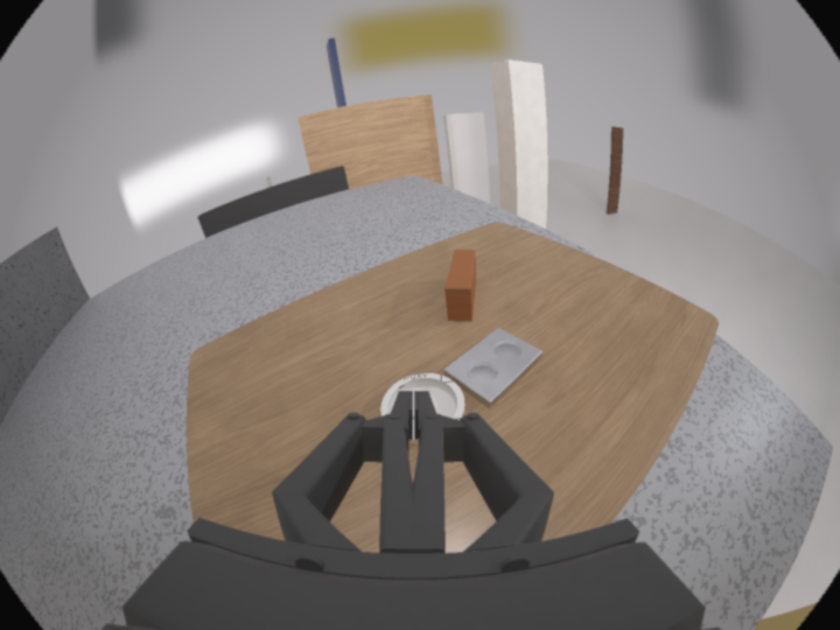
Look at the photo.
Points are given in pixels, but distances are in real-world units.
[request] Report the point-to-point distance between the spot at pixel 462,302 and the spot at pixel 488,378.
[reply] 82 mm
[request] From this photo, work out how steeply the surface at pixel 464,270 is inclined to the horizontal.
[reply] 0 degrees
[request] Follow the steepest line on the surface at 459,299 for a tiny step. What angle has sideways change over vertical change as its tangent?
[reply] 0 degrees
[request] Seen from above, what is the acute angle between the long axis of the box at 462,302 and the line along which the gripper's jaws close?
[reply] 78 degrees
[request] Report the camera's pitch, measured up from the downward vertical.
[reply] 54 degrees
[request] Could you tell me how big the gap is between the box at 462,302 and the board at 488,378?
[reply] 31 mm
